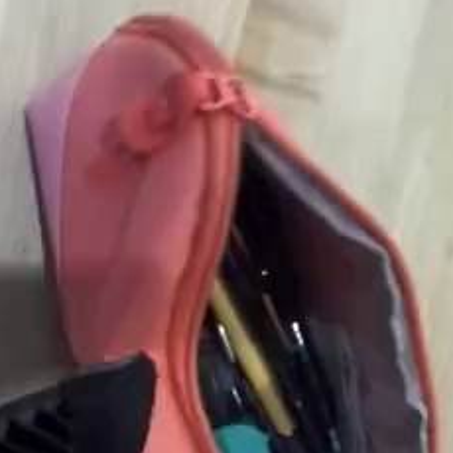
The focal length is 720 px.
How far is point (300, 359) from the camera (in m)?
0.310
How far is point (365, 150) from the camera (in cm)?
35.6
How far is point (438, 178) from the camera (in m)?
0.381
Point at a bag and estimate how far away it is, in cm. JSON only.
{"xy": [166, 158], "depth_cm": 22.6}
